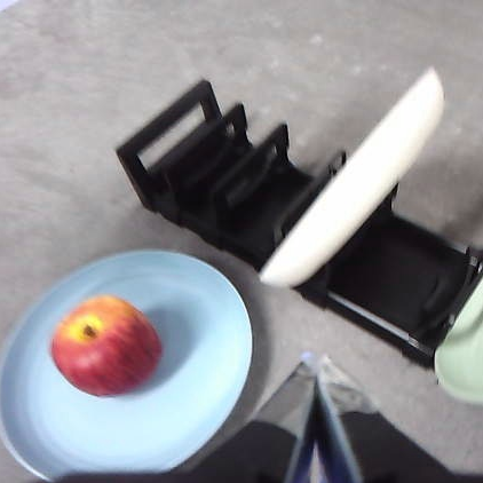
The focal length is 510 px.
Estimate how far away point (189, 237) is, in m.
0.499
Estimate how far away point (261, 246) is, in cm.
47.3
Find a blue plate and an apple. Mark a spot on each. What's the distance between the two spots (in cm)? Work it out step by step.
Blue plate: pixel (60, 429), depth ≈ 39.5 cm
Apple: pixel (105, 343), depth ≈ 36.4 cm
Difference across the image ≈ 8.4 cm
Depth difference = 39.5 - 36.4 = 3.1 cm
Distance = √(difference across the image² + depth difference²) = √(8.4² + 3.1²) = 9.0 cm
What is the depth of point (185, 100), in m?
0.493
